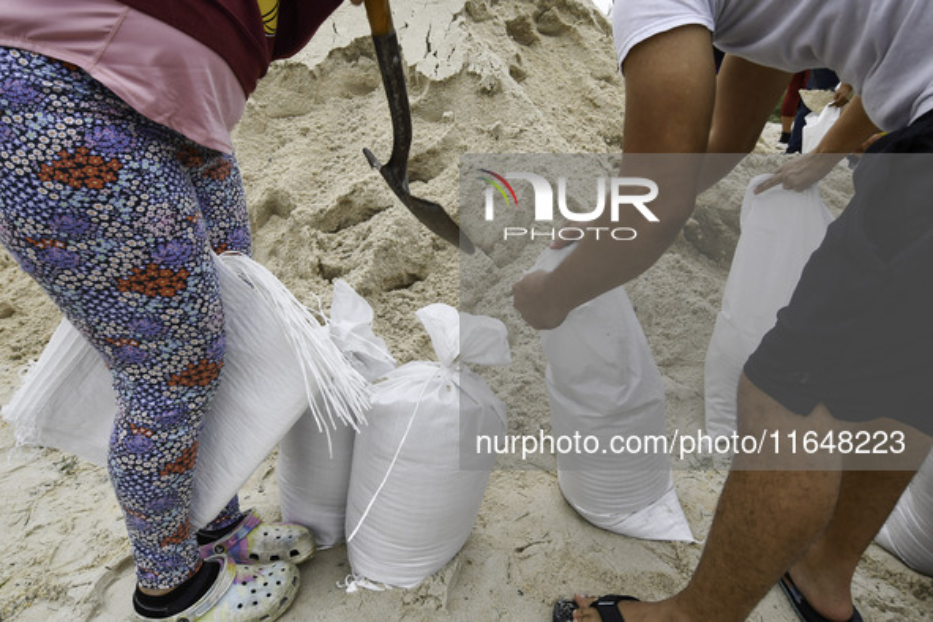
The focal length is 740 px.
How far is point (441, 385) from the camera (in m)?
1.343
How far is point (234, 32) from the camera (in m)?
1.026
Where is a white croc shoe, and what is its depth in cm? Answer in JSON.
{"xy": [262, 542], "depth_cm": 140.1}
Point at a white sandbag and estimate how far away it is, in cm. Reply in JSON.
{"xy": [605, 411], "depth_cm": 147.5}
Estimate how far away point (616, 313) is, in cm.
147.9
